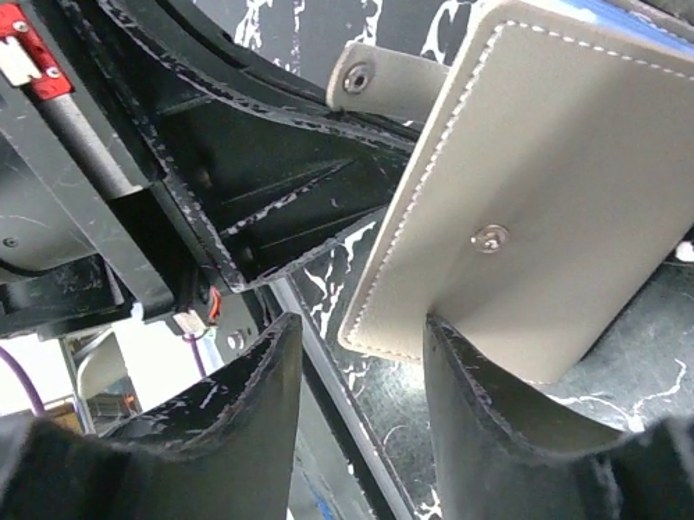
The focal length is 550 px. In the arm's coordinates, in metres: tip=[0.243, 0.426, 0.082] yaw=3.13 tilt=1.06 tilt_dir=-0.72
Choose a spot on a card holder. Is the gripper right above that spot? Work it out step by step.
Card holder: pixel (583, 135)
Where the gripper would land: (368, 325)
Gap right in the image ~ 0.045 m
Gap up in the image ~ 0.052 m
Image right, in the arm's axes = (cos(yaw), sin(yaw)) = (cos(3.13), sin(3.13)) = (-1.000, 0.012)
Image up, in the arm's axes = (-sin(yaw), cos(yaw)) = (-0.012, -1.000)
Move = gap right * image right + gap up * image up = 0.045 * (-1.000, 0.012) + 0.052 * (-0.012, -1.000) = (-0.046, -0.051) m
Goal = tip + move = (0.243, 0.426) + (-0.046, -0.051) = (0.197, 0.375) m
Distance to move = sqrt((-0.046)**2 + (-0.051)**2) = 0.069 m
Lined up (within 0.02 m)? 0.069 >= 0.02, so no
